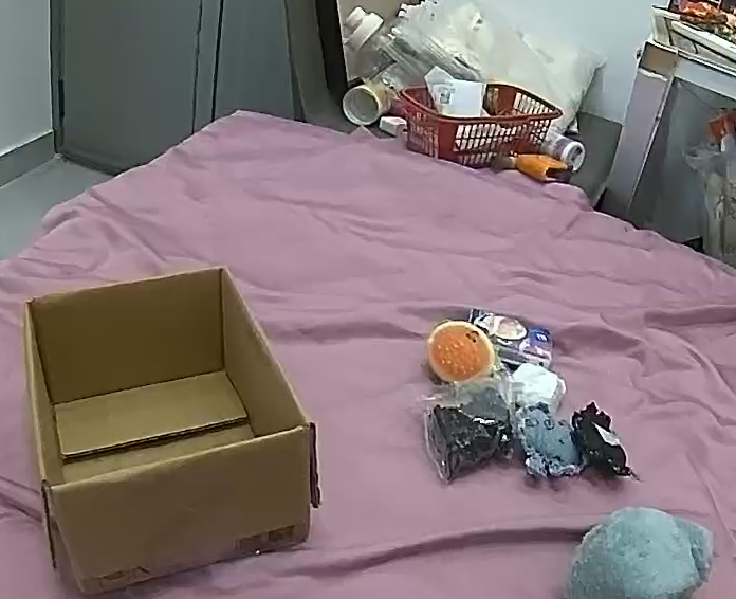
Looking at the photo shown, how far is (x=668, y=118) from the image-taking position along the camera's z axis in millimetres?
1311

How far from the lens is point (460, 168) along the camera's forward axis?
38.17 inches

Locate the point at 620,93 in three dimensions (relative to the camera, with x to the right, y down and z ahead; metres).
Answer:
(0.437, -0.375, 1.316)

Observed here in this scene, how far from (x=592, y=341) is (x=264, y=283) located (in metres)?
0.301

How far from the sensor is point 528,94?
1.113m

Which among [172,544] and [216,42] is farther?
[216,42]

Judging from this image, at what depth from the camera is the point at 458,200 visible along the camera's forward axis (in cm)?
90.0

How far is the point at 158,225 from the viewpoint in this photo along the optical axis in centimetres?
78.2

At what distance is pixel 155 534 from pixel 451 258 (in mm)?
457

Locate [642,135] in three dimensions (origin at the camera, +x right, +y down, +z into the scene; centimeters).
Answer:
(35.3, -22.3, 97.6)

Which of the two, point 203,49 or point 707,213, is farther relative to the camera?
point 203,49

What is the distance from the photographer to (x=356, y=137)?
110.4 centimetres

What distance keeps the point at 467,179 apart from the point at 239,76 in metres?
0.878

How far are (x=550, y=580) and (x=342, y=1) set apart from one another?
912 mm

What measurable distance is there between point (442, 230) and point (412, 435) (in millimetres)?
328

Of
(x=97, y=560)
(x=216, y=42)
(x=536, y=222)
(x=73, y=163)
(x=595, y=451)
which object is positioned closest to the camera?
(x=97, y=560)

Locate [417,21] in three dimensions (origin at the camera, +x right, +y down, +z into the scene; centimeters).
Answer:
(7.4, -44.9, 121.3)

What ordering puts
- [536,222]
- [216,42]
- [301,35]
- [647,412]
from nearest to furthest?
1. [647,412]
2. [536,222]
3. [301,35]
4. [216,42]

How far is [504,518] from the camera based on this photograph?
511 mm

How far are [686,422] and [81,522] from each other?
18.67 inches

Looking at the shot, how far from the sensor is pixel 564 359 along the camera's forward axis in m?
0.664

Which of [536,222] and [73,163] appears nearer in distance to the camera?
[536,222]

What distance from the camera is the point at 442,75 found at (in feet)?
3.514
